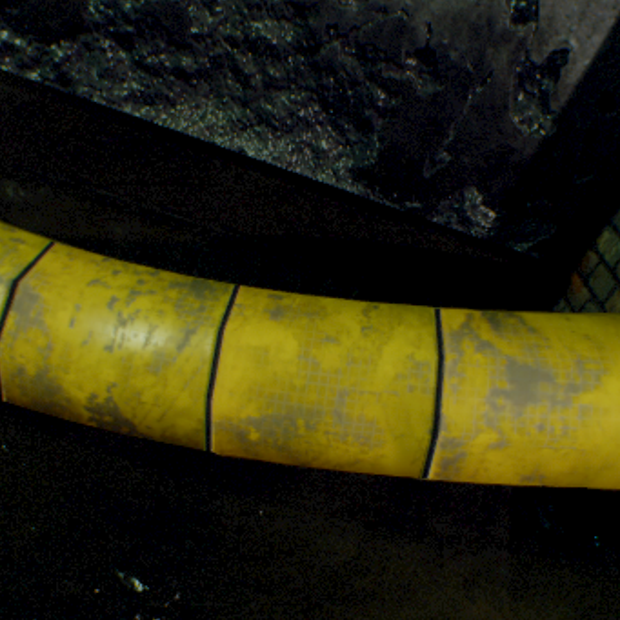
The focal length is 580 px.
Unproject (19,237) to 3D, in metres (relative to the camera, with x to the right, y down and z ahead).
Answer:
(-0.65, -0.15, 1.34)

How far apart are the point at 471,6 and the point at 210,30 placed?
75 cm

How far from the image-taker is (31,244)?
1327mm

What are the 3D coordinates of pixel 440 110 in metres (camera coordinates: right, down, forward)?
(0.41, -0.61, 1.91)

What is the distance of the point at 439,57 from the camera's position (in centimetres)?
183

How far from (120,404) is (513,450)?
2.74 feet

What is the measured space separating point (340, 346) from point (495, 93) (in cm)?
112

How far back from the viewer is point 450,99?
1.89 m

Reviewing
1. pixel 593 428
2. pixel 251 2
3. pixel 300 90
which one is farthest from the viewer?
pixel 300 90

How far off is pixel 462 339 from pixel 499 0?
3.53 feet

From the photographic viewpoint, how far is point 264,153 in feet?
6.56

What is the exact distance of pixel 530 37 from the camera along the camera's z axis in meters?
1.79

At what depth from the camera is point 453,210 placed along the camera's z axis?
6.86 ft

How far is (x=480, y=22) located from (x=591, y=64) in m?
0.36

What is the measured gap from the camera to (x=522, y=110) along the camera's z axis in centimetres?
190

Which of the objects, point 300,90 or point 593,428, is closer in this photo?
point 593,428

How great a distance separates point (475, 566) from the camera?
1.63 meters

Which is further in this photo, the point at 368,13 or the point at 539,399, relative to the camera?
the point at 368,13

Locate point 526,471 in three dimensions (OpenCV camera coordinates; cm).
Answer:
(46, 35, 121)

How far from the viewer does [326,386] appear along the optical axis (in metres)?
1.19

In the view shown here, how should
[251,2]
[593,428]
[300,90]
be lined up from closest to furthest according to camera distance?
[593,428] → [251,2] → [300,90]

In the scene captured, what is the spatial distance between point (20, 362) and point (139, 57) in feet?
3.51

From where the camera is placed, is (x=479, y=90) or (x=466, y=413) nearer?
(x=466, y=413)
